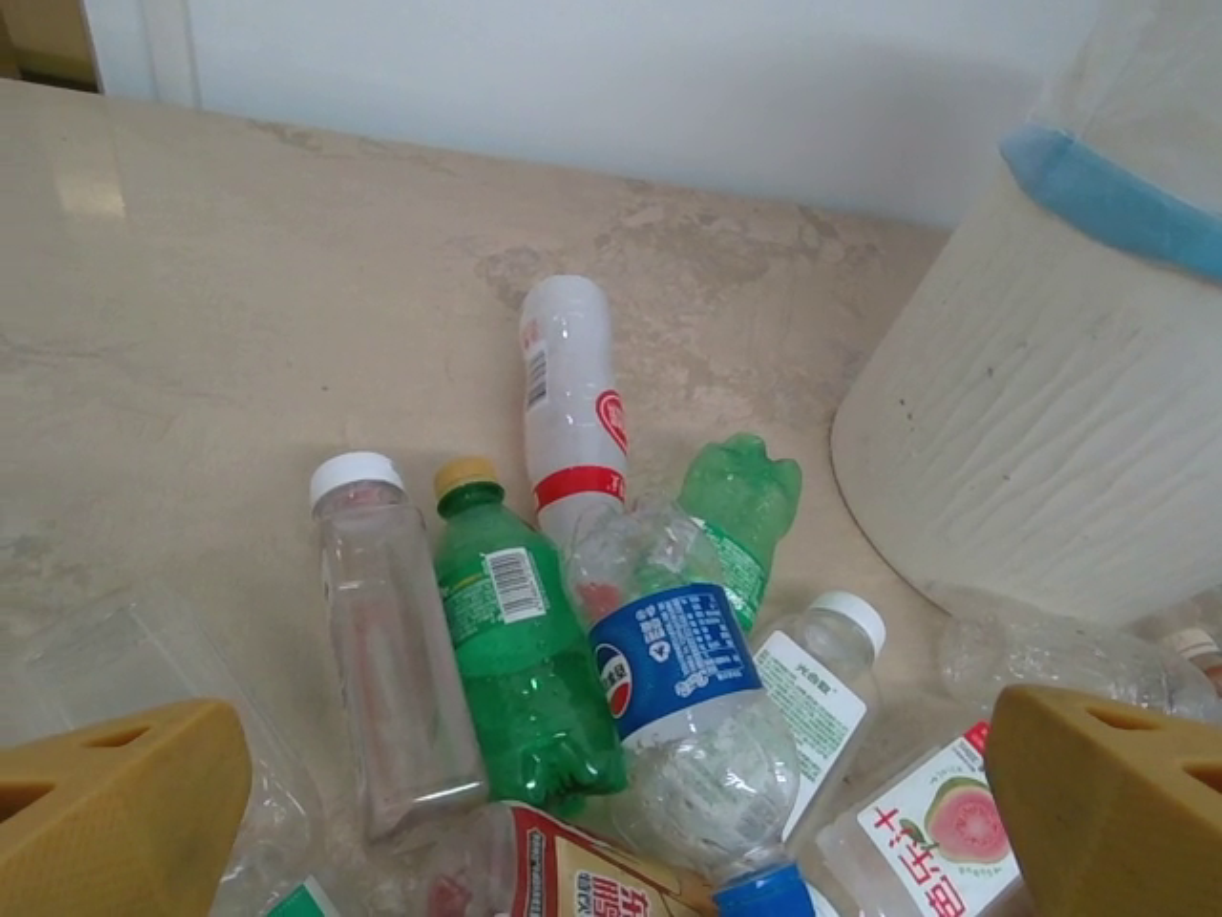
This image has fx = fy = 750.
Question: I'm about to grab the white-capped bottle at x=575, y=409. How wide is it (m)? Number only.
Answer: 0.051

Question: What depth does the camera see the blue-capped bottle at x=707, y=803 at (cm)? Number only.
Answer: 24.2

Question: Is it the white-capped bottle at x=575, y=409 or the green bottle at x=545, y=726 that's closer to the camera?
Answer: green bottle

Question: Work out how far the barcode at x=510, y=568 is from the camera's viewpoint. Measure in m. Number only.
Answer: 0.303

